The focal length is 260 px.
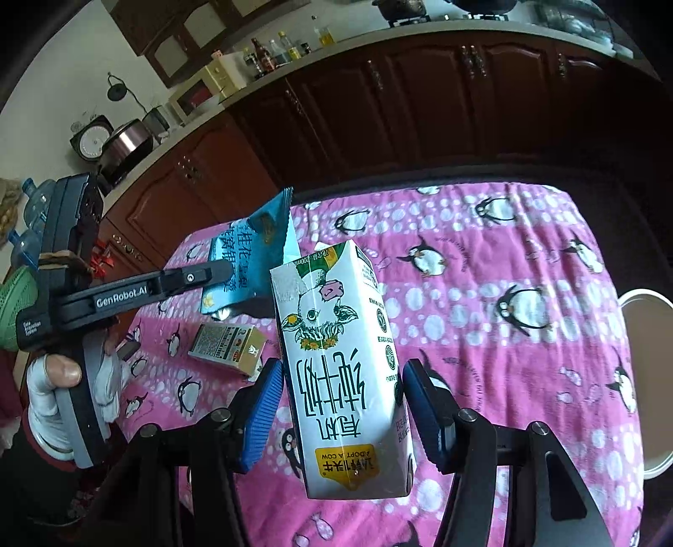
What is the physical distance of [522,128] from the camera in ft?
2.458

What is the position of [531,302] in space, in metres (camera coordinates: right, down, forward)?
(0.169, 0.003, 0.184)

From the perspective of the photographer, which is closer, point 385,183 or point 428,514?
point 428,514

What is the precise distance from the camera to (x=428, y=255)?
26.1cm

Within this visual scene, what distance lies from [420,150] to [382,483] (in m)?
1.285

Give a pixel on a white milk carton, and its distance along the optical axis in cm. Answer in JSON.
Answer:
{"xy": [340, 371], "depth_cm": 10.4}

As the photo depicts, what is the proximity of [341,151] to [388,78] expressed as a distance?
17.90 inches

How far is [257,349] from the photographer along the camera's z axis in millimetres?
268

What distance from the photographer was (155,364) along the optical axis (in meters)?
0.351

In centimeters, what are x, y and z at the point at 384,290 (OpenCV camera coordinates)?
(4.6, -0.9, 25.9)

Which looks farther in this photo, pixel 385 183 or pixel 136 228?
pixel 385 183

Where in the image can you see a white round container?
(647, 379)

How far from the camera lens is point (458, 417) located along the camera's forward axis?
0.075 metres

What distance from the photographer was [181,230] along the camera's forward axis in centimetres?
90.0

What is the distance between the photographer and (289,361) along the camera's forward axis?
0.375 ft

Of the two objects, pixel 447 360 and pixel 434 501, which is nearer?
pixel 434 501

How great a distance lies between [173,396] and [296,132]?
49.35 inches

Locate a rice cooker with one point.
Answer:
(125,144)

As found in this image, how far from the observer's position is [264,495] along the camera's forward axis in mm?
158

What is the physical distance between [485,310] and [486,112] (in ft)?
3.626
